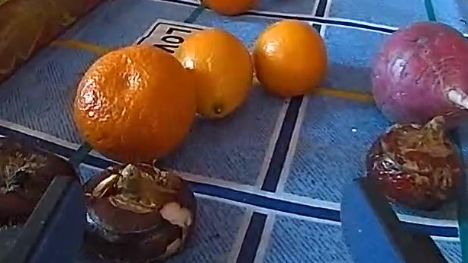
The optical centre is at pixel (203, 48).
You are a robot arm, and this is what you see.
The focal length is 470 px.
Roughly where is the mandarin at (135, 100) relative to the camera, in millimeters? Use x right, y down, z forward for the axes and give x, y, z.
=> [-27, 14, 167]
